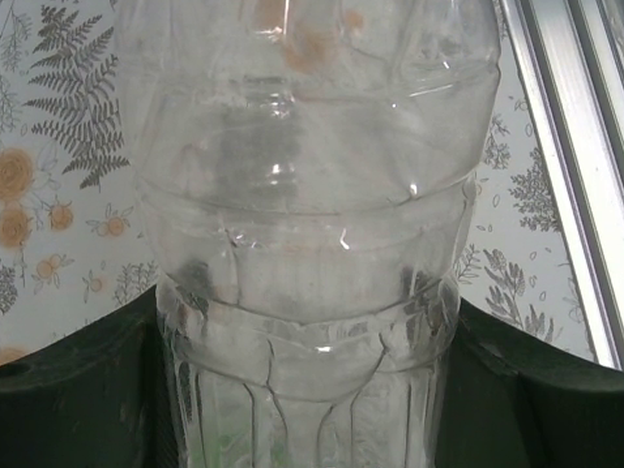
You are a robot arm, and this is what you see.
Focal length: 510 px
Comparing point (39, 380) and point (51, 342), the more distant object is point (51, 342).
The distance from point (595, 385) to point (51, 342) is 36.5 centimeters.
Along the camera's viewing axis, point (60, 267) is 36.0 centimeters out.
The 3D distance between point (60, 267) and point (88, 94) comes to 13.0 centimeters.
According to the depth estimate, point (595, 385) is 6.6 centimeters from the camera.
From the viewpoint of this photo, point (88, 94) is 37.4 centimeters away.
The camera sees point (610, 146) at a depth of 31.9 centimeters.
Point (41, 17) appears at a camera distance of 38.9 centimeters.
